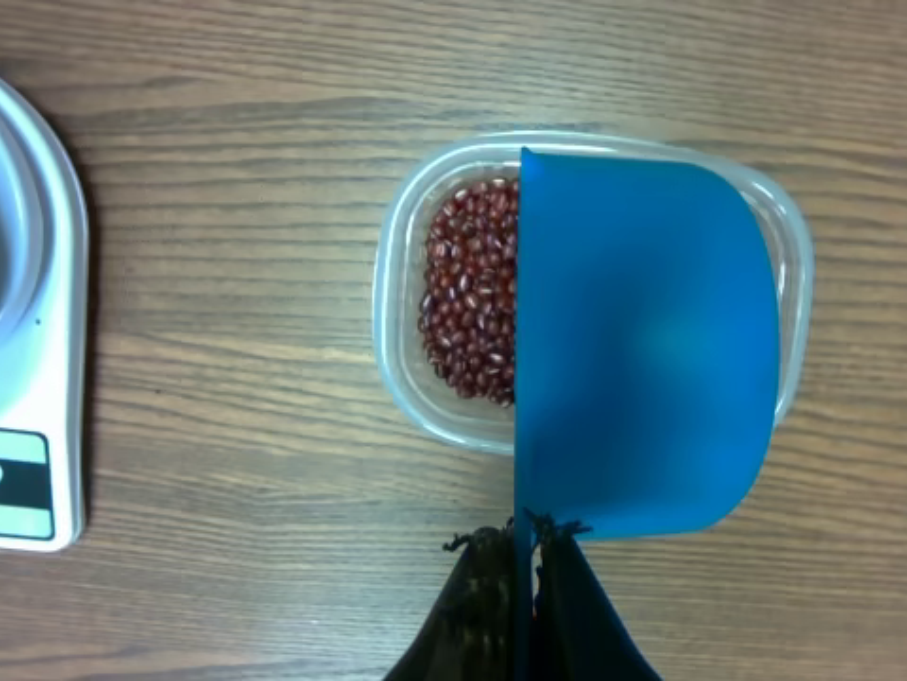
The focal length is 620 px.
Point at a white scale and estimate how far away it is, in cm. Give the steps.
Location: (12, 384)
Opposite edges: (14, 91), (14, 547)
Span in the image = 547 − 91 = 456 px
Real span ≈ 20.7 cm
Distance from the camera = focal length × real span / span in the image = 620 × 20.7 / 456 = 28.1 cm
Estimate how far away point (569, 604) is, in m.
0.068
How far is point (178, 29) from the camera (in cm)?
27.6
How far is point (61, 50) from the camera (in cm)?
27.6
